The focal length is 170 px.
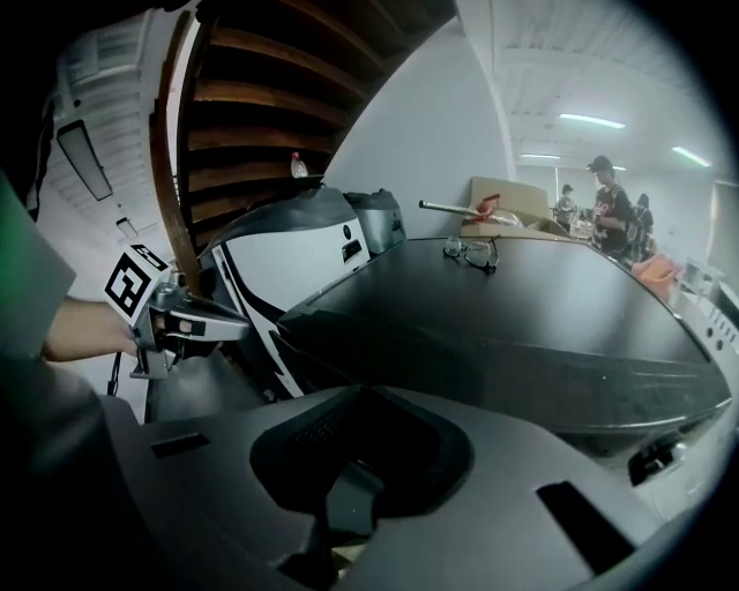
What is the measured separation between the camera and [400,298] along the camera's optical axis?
0.782ft

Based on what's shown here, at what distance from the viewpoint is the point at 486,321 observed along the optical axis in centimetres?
15.6

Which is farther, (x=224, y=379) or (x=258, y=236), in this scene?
(x=224, y=379)

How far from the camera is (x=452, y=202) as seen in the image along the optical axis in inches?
48.82

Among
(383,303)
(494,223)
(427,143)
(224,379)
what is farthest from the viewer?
(224,379)

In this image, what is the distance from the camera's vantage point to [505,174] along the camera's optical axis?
3.131 feet

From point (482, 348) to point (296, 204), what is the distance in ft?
1.745

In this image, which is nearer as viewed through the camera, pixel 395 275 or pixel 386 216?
pixel 395 275

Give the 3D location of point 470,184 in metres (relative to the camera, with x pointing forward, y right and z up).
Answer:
(1.106, 0.804, 0.882)

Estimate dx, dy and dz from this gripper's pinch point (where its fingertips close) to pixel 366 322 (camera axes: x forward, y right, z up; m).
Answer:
(0.093, 0.005, 0.022)

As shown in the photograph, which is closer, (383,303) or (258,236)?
(383,303)

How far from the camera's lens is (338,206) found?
1.874 ft

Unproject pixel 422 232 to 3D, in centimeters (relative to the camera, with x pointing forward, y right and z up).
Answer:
(147.2, 48.6, 57.5)

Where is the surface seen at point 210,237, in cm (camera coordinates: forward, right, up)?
(112.7, -132.8, 50.1)

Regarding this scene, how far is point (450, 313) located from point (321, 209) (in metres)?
0.480

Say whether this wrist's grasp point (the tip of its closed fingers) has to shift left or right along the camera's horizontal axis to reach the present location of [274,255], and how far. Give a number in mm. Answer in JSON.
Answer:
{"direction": "left", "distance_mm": 246}

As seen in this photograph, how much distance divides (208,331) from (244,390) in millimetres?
1585

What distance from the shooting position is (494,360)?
114 mm

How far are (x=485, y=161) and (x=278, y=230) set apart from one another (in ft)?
4.982

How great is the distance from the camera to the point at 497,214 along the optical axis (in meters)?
0.656

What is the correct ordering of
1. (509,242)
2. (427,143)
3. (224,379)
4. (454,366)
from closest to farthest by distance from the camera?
(454,366) < (509,242) < (427,143) < (224,379)

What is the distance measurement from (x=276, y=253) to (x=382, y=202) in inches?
34.14

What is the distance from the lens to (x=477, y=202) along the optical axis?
3.406 feet

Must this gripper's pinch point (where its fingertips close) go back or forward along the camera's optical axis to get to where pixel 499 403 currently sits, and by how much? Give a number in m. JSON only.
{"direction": "back", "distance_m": 0.022}

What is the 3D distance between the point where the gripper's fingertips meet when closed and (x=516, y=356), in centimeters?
12.7

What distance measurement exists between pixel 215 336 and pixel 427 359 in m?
0.237

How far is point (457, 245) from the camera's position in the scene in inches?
14.13
